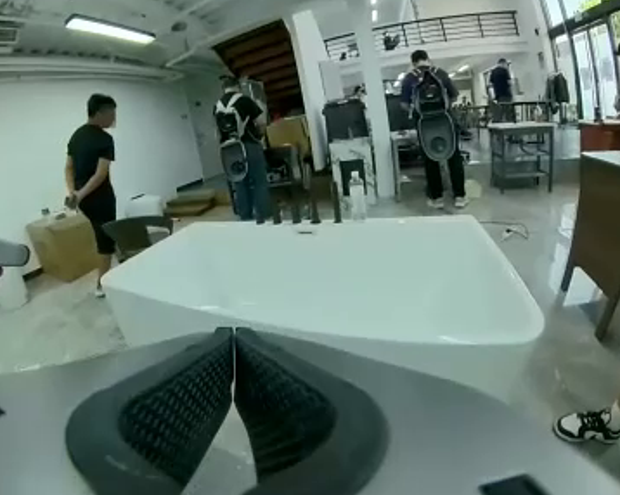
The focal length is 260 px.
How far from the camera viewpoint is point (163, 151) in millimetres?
3924

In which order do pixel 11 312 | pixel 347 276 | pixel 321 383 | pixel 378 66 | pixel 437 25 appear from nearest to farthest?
pixel 321 383 < pixel 347 276 < pixel 11 312 < pixel 378 66 < pixel 437 25

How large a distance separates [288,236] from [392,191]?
100.39 inches

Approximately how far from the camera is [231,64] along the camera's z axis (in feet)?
12.485

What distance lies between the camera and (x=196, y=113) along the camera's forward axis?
4473 millimetres

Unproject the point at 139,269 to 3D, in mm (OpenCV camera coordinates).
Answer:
(-782, 129, 1055)

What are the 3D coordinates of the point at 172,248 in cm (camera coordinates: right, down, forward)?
(-73.1, 2.4, 127.7)

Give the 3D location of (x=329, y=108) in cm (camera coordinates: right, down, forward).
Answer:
(36.7, -197.5, 349.5)

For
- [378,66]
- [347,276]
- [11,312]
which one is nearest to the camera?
[347,276]

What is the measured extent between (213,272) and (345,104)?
313.5cm

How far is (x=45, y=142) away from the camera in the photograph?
191.3cm

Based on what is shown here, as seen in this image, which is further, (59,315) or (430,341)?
(59,315)

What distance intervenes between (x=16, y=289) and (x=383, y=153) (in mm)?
4254

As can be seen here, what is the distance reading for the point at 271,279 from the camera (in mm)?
1270

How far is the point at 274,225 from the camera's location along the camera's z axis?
4.161ft

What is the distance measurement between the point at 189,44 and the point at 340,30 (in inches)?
103.76

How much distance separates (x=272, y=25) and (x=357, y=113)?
2.031 m

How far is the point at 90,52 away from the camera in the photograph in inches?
83.00

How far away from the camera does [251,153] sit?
2.833m

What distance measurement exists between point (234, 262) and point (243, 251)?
77 mm

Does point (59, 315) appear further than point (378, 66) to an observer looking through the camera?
No

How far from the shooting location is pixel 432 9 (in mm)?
3236

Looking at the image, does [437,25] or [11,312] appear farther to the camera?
[437,25]
